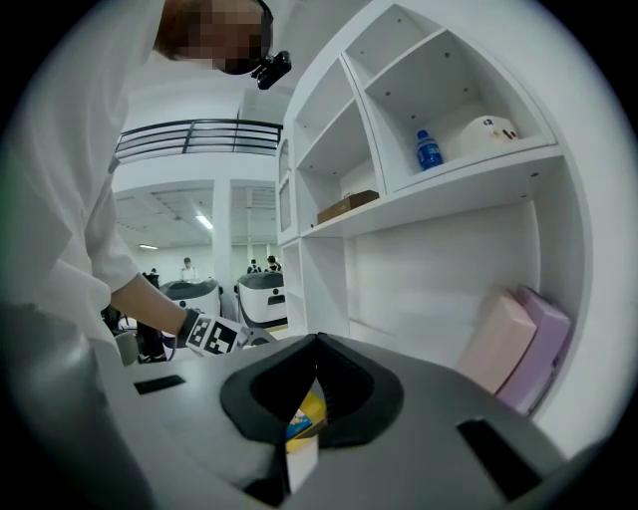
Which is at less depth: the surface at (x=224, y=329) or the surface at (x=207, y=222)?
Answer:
the surface at (x=224, y=329)
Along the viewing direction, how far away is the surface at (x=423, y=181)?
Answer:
20.0 cm
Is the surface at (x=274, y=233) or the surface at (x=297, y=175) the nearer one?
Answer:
the surface at (x=297, y=175)
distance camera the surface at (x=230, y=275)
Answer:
176.2 cm
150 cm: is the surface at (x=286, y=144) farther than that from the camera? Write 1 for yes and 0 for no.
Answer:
0
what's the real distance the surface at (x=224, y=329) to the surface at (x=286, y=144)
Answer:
94.7 cm
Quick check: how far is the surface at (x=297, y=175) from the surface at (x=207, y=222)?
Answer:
369.2 cm
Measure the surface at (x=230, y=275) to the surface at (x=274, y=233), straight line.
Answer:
228.6 cm
